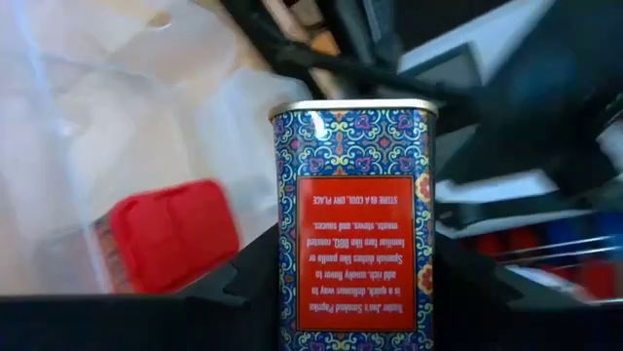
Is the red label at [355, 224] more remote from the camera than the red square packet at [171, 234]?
no
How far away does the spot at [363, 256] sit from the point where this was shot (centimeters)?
~7.5 centimeters
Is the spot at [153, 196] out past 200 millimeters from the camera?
no
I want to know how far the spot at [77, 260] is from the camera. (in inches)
~7.2 inches
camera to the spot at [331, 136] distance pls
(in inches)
~3.0 inches
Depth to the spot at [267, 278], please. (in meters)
~0.066 meters
